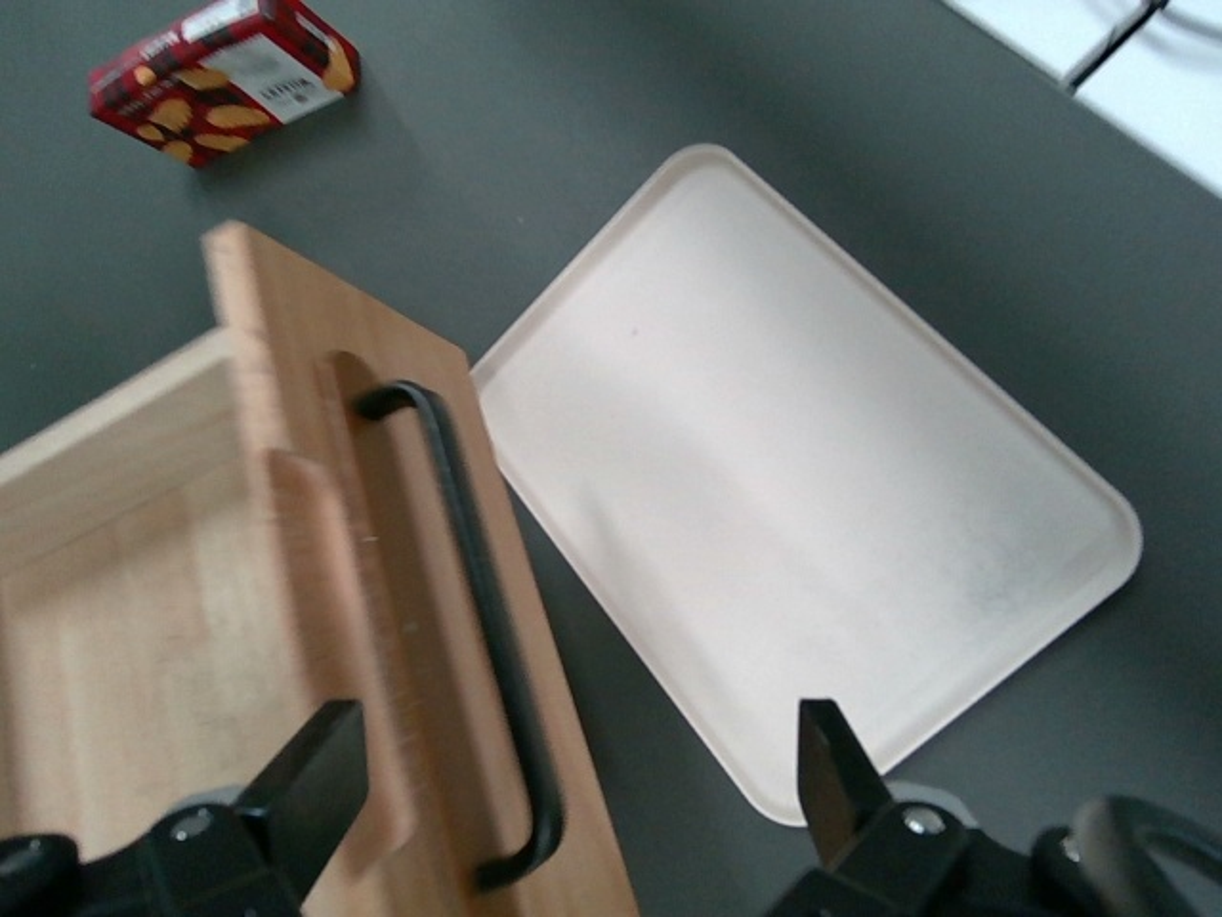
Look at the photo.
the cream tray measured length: 381 millimetres
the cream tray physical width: 270 millimetres
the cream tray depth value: 447 millimetres
